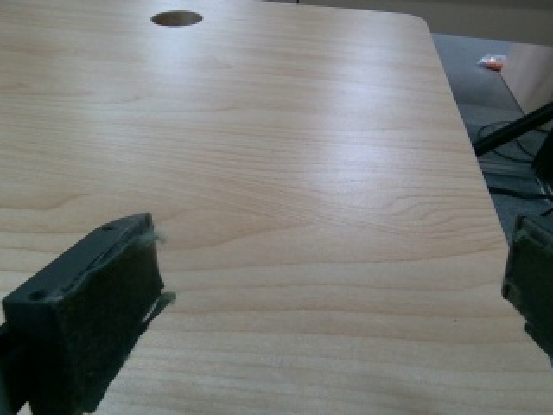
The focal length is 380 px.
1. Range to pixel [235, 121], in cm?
About 24 cm
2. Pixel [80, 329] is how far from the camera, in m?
About 0.06 m
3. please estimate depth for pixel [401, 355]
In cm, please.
About 13 cm
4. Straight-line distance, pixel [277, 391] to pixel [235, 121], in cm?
About 16 cm
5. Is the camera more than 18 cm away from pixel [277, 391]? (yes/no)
No
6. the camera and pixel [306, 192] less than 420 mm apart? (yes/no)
Yes
